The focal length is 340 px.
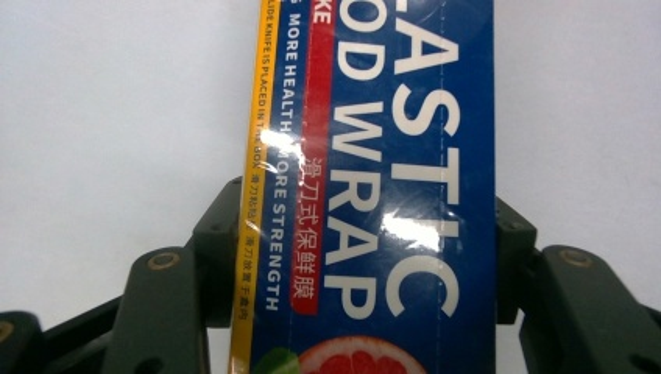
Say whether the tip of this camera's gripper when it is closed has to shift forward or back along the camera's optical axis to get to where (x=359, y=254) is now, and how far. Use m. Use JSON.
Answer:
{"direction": "back", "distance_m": 0.042}

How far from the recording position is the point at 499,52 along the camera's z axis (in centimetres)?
14.2

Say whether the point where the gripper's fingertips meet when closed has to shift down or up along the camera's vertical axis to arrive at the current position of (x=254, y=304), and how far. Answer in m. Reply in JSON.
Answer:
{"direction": "down", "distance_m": 0.018}

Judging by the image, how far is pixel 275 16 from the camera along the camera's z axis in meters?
0.081

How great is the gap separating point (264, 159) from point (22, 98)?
0.159m

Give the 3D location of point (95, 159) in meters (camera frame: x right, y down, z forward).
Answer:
(-0.106, -0.012, 0.152)

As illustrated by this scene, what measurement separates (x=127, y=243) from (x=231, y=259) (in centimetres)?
10.1

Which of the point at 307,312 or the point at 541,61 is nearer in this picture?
the point at 307,312

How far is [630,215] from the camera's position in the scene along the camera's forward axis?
0.425 ft

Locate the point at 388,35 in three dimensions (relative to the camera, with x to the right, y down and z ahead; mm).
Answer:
(14, -35, 79)

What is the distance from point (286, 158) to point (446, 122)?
0.120 feet

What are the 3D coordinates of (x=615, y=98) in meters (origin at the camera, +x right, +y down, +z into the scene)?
(0.114, -0.035, 0.134)

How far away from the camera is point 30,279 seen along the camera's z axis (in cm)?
15.0

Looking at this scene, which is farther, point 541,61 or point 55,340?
point 541,61

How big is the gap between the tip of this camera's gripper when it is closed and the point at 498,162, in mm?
67

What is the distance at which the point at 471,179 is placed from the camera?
0.241ft

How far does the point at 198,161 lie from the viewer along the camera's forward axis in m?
0.148

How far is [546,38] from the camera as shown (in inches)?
5.53

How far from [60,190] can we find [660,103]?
25.5 cm

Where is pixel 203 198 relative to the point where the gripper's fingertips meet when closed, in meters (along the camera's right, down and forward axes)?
(-0.063, -0.001, 0.034)

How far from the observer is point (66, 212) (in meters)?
0.151

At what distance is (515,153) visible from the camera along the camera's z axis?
0.137 m

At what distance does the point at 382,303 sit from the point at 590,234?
11.0 centimetres

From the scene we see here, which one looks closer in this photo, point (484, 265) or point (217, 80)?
point (484, 265)
